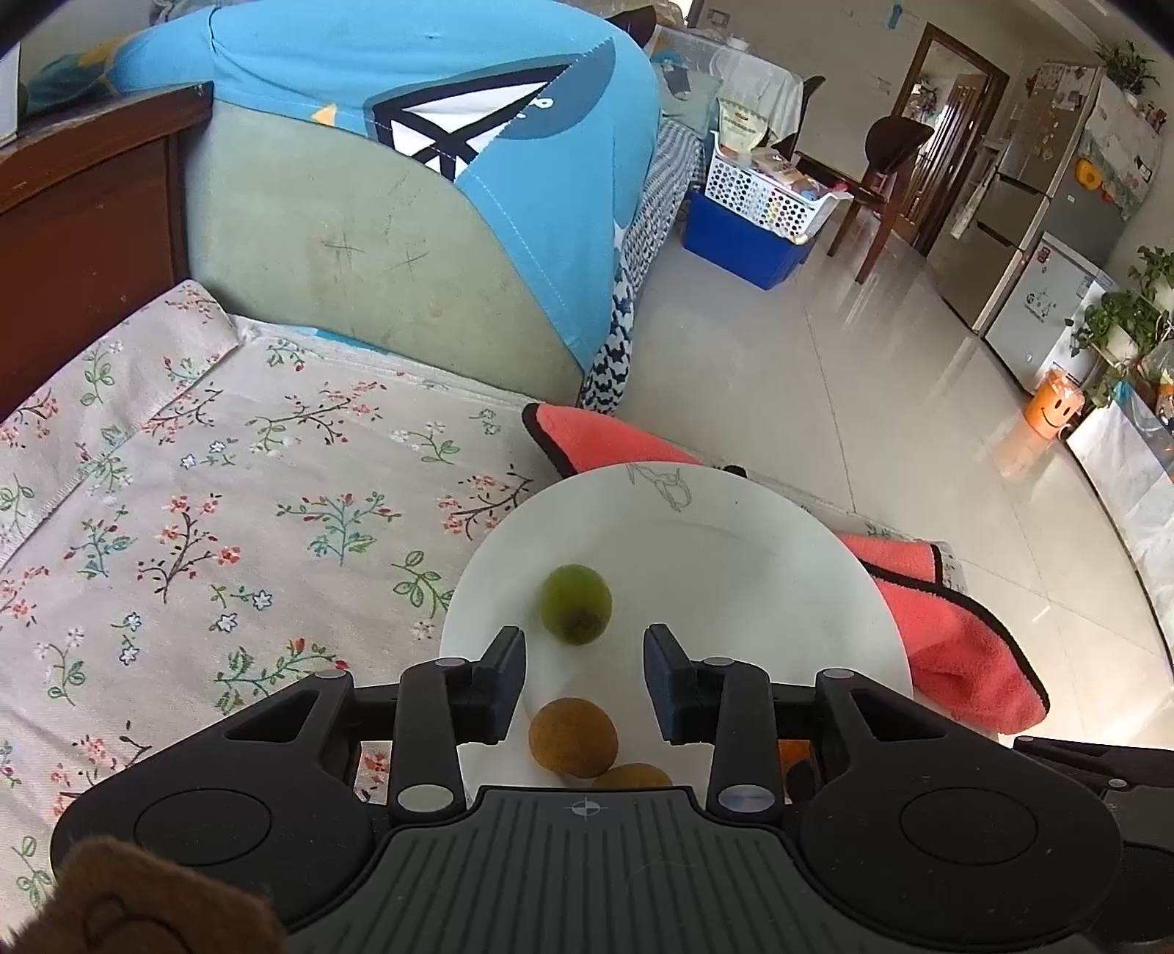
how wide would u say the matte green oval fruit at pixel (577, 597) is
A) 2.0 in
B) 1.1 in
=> B
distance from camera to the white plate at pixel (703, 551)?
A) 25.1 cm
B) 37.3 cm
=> A
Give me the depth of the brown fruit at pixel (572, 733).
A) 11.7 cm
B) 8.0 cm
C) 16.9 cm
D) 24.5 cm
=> C
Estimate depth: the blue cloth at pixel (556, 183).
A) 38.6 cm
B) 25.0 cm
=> B
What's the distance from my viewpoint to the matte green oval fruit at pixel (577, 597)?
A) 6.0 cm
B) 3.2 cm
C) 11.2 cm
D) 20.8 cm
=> D
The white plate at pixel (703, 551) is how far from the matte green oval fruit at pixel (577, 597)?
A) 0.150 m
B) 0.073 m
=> B
